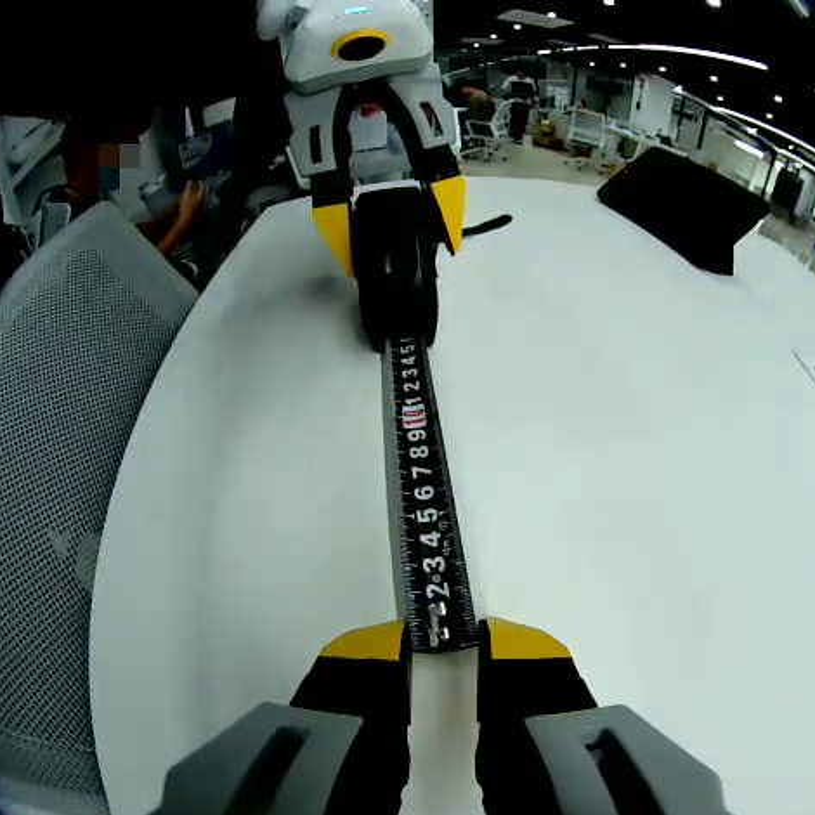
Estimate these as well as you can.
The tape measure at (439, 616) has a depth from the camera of 11.7 cm.
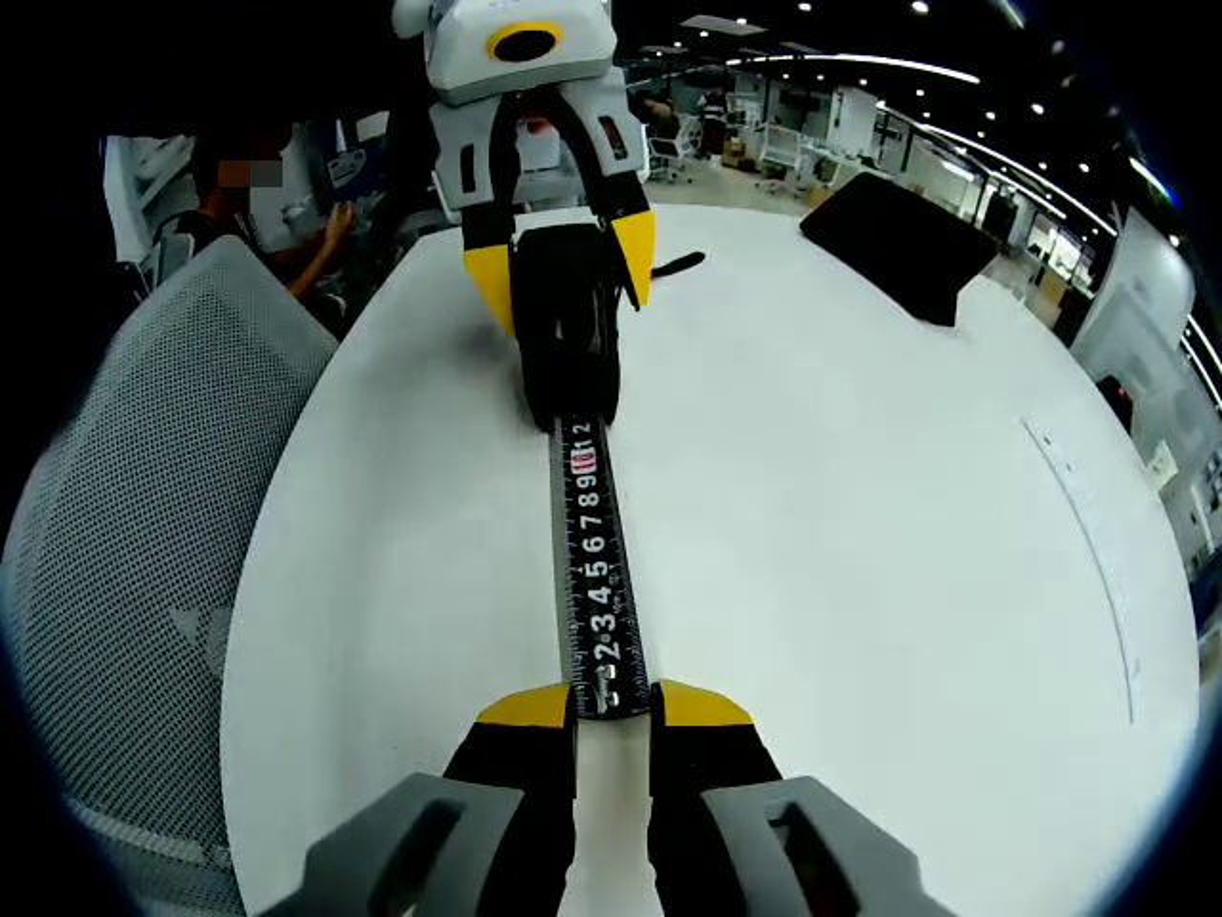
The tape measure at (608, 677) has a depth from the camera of 11.8 cm.
